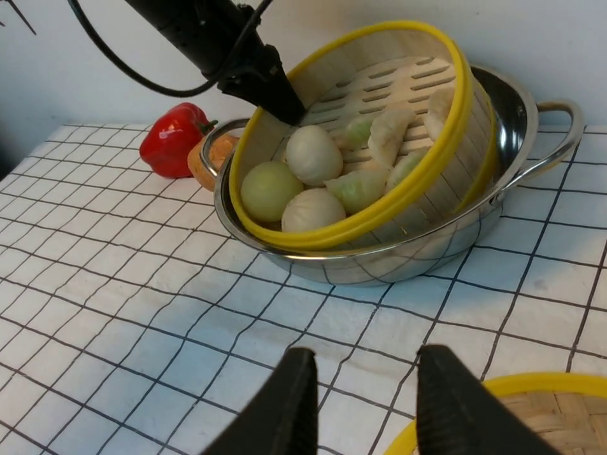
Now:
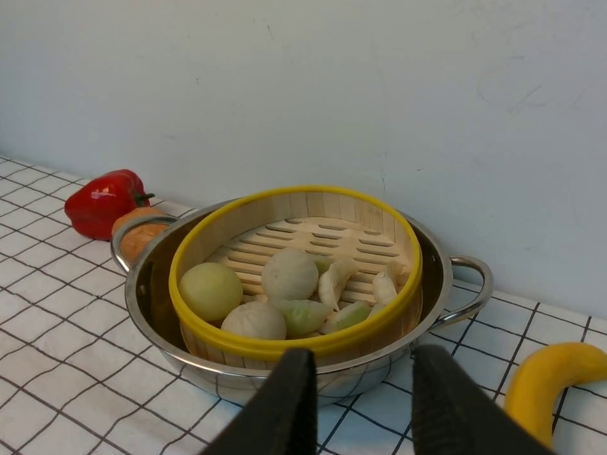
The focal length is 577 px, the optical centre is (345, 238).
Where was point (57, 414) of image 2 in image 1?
[183, 341]
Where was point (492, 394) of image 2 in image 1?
[606, 233]
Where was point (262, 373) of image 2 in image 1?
[357, 261]
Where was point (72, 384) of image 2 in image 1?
[191, 312]
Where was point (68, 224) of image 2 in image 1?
[149, 171]
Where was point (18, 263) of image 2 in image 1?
[115, 217]
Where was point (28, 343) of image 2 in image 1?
[143, 285]
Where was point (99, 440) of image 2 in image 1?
[225, 355]
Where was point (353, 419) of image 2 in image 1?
[461, 288]
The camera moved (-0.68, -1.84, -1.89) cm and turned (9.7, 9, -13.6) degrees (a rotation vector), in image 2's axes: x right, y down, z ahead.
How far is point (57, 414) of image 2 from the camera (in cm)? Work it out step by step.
In image 1: (183, 341)
Lens distortion: small
Corrected for the turn = (183, 341) rotated by (-9.7, -9, 13.6) degrees = (36, 398)
Parallax in x = 36 - 57 = -21 px
Pixels from centre = 36 - 345 = -309 px
Depth = (focal length * move right - pixels from centre * move ahead) / parallax = (577 * (-0.68) - (-309) * (-1.89)) / (-21) = (-392.36 - 584.01) / (-21) = -976.37 / (-21) = 46.5 cm
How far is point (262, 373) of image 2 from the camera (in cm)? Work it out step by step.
In image 1: (357, 261)
Lens distortion: small
Corrected for the turn = (357, 261) rotated by (-9.7, -9, 13.6) degrees = (248, 352)
Parallax in y = 352 - 373 = -21 px
Pixels from centre = 352 - 238 = 114 px
Depth = (focal length * move down - pixels from centre * move ahead) / parallax = (577 * (-1.84) - 114 * (-1.89)) / (-21) = (-1061.68 - (-215.46)) / (-21) = -846.22 / (-21) = 40.3 cm
